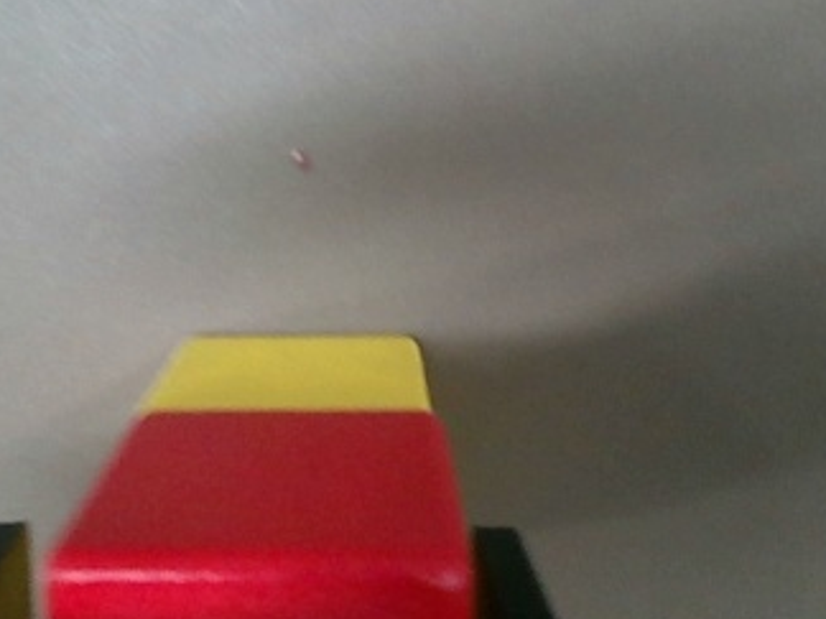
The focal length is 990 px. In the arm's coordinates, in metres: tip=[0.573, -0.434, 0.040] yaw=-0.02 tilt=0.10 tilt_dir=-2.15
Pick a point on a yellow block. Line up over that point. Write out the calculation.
Yellow block: pixel (284, 378)
Where the gripper would land: (249, 567)
Offset right in the picture ≈ 0.005 m
Offset up in the picture ≈ 0.024 m
Picture right, in the arm's axes = (cos(yaw), sin(yaw)) = (cos(-0.02), sin(-0.02)) = (1.000, -0.020)
Picture up, in the arm's axes = (-sin(yaw), cos(yaw)) = (0.020, 1.000)
Move = offset right × picture right + offset up × picture up = 0.005 × (1.000, -0.020) + 0.024 × (0.020, 1.000) = (0.005, 0.024) m
Goal = tip + move = (0.573, -0.434) + (0.005, 0.024) = (0.578, -0.410) m
Length of the move = √(0.005² + 0.024²) = 0.025 m
Already lined up (within 0.02 m)? 0.025 ≥ 0.02, so no
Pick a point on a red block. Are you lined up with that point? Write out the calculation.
Red block: pixel (266, 594)
Where the gripper would land: (249, 567)
Offset right in the picture ≈ 0.007 m
Offset up in the picture ≈ 0.020 m (as if seen from straight overhead; perspective puts the point's pixel below the landing spot)
Picture right, in the arm's axes = (cos(yaw), sin(yaw)) = (cos(-0.02), sin(-0.02)) = (1.000, -0.020)
Picture up, in the arm's axes = (-sin(yaw), cos(yaw)) = (0.020, 1.000)
Move = offset right × picture right + offset up × picture up = 0.007 × (1.000, -0.020) + 0.020 × (0.020, 1.000) = (0.007, 0.020) m
Goal = tip + move = (0.573, -0.434) + (0.007, 0.020) = (0.580, -0.414) m
Length of the move = √(0.007² + 0.020²) = 0.021 m
Lined up (within 0.02 m)? 0.021 ≥ 0.02, so no
